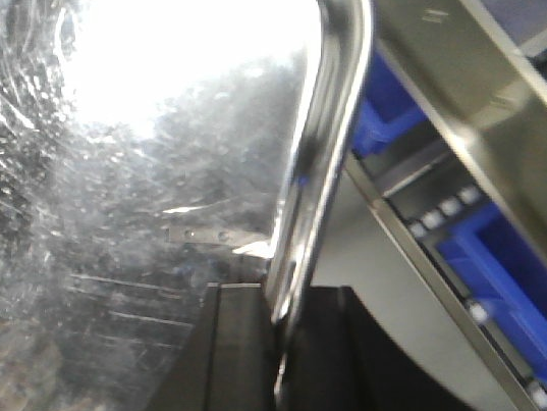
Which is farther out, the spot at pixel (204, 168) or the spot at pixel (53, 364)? spot at pixel (53, 364)
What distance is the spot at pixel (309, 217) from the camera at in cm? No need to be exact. 11
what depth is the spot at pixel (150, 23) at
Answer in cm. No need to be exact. 12
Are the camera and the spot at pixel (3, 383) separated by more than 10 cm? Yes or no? Yes.
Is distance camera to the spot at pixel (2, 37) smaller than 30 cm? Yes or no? Yes.
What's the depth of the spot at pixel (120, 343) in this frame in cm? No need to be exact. 15
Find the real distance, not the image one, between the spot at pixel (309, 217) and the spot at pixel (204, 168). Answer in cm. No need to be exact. 3
